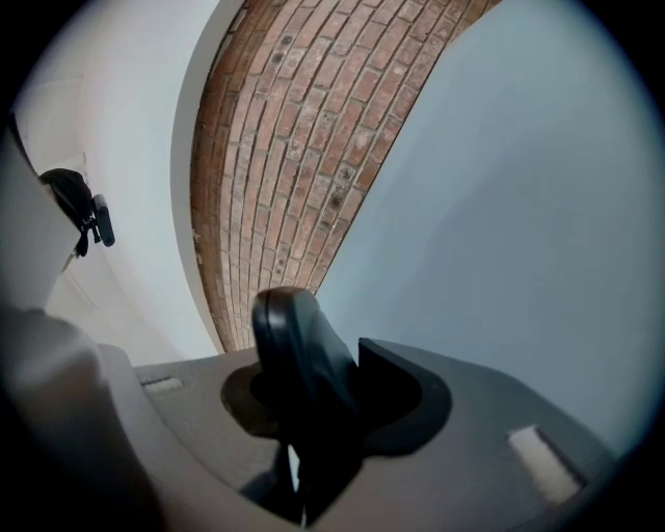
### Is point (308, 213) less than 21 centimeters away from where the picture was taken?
No.

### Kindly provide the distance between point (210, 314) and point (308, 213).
111.9 centimeters.

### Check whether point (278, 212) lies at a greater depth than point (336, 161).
Yes.

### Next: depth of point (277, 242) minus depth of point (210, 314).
-36.8 centimeters.

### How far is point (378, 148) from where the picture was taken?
38.8 centimeters.

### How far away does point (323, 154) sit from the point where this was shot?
41.4 centimeters.

